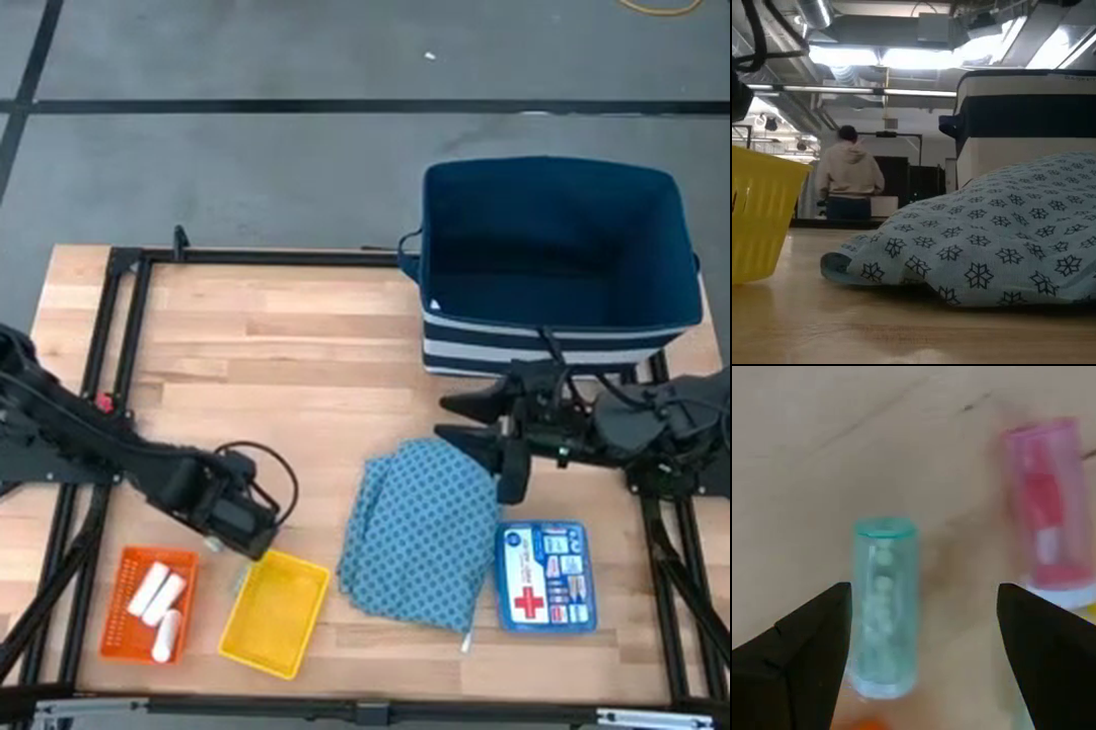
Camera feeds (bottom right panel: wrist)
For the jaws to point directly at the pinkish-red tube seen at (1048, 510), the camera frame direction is up.
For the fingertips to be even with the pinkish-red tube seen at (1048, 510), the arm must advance 43 millimeters.
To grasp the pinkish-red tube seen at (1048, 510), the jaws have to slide right.
